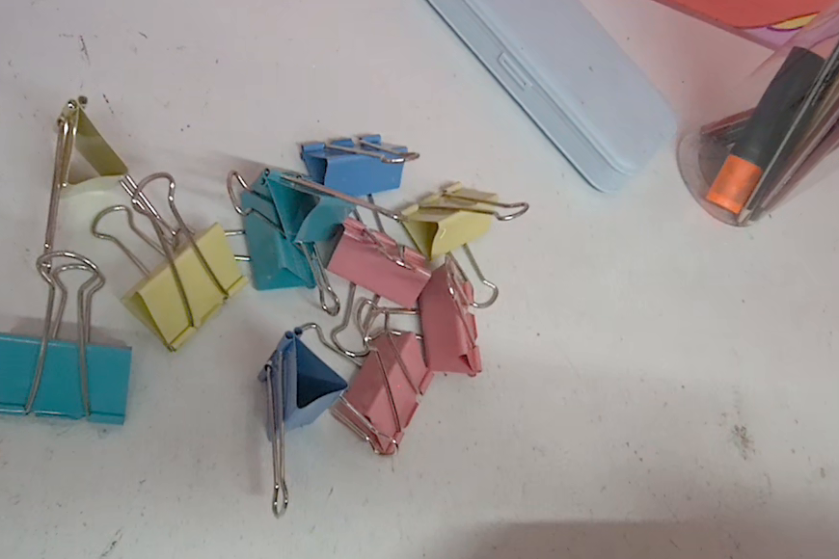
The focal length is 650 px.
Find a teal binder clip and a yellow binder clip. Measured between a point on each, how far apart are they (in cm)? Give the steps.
Teal binder clip: pixel (57, 380), depth ≈ 26.2 cm
Yellow binder clip: pixel (179, 295), depth ≈ 29.2 cm
Difference across the image ≈ 5.4 cm
Depth difference = 29.2 - 26.2 = 3.0 cm
Total distance = √(difference across the image² + depth difference²) = √(5.4² + 3.0²) = 6.2 cm
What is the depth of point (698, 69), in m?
0.541
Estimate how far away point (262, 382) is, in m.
0.310
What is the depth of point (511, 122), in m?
0.434
